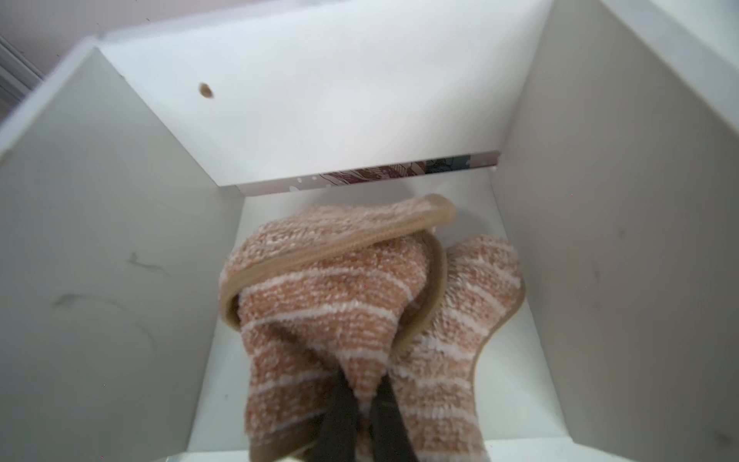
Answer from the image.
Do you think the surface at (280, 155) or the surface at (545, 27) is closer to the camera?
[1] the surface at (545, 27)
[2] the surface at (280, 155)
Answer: [1] the surface at (545, 27)
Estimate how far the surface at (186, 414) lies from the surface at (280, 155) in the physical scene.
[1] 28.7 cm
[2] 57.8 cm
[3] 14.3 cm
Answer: [3] 14.3 cm
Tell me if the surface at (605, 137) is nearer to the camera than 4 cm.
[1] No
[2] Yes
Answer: [1] No
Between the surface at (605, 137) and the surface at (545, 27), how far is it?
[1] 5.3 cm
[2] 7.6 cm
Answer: [1] 5.3 cm
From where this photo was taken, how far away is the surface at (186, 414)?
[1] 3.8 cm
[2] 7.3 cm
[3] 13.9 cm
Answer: [3] 13.9 cm
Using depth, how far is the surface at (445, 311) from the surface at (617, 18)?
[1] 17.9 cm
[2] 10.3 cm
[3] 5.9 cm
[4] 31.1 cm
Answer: [2] 10.3 cm
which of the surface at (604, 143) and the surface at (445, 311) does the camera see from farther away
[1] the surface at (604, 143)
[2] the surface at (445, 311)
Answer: [2] the surface at (445, 311)
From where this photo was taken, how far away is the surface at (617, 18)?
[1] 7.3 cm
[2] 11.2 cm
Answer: [1] 7.3 cm
